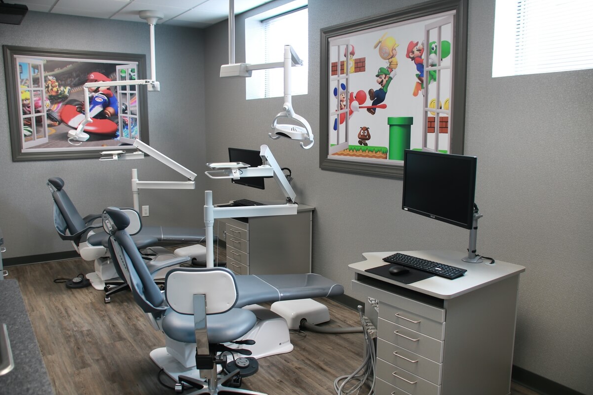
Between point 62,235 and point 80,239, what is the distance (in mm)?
141

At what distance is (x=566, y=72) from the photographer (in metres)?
2.34

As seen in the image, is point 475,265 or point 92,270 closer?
point 475,265

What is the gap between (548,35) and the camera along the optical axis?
98.4 inches

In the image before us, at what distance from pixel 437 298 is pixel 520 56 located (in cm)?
140

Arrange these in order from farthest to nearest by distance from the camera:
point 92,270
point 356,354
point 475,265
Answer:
point 92,270 → point 356,354 → point 475,265

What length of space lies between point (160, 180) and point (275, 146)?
1735 millimetres

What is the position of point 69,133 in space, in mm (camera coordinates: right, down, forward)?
(-1970, -555, 4304)

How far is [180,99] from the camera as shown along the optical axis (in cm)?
567

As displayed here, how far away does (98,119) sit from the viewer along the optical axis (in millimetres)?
5217

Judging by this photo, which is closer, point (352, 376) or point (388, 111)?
point (352, 376)

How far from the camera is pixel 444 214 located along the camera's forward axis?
242 centimetres

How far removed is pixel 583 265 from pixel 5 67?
16.3 ft

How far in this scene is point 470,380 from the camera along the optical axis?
2.24m

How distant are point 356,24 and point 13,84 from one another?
3.35m

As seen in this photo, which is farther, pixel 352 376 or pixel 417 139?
pixel 417 139

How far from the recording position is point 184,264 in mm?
4703

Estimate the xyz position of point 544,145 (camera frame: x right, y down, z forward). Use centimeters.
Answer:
(122, -26, 246)

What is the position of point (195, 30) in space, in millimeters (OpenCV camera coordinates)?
(-1149, -1902, 5663)

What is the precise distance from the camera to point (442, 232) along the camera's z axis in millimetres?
3001

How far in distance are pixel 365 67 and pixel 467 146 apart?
3.43 ft

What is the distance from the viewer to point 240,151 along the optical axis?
4.17 m

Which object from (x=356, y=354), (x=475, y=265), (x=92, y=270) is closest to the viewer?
(x=475, y=265)
